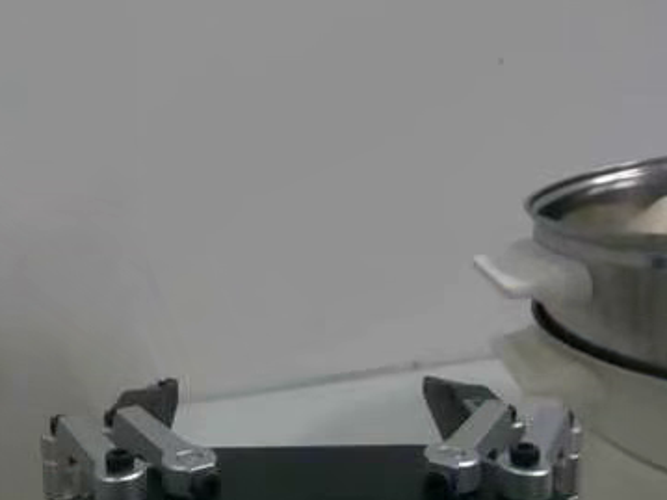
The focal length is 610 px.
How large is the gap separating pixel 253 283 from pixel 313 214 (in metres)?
0.103

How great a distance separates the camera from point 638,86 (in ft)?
2.192

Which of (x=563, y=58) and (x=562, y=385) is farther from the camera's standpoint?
(x=563, y=58)

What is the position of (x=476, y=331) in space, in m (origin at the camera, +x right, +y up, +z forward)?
(0.161, -0.093, 0.719)

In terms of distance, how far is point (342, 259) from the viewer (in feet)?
2.263

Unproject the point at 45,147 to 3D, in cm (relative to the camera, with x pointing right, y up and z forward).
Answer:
(-31.7, 11.2, 64.0)

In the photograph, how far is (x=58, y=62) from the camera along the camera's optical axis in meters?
0.622

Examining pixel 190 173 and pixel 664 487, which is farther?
pixel 190 173

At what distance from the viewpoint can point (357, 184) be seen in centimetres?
67.2

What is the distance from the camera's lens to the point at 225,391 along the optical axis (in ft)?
2.343

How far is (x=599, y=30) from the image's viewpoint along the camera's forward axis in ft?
2.140

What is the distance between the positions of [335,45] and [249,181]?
0.168 m

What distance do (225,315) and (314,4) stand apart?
0.350m

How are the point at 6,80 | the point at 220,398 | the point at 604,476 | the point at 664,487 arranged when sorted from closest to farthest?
1. the point at 664,487
2. the point at 604,476
3. the point at 6,80
4. the point at 220,398

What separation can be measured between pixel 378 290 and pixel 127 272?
0.286 meters

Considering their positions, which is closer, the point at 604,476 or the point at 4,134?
the point at 604,476

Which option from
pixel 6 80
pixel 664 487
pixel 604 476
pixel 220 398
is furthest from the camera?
pixel 220 398

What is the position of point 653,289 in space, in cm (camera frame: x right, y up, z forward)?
(14.9, -1.8, 30.3)

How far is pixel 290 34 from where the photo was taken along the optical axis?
0.632m

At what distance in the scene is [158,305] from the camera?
0.688 m

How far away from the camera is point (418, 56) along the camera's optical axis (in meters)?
0.645

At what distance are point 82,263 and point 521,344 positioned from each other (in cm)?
48.7

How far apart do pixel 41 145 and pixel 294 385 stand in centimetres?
39.4
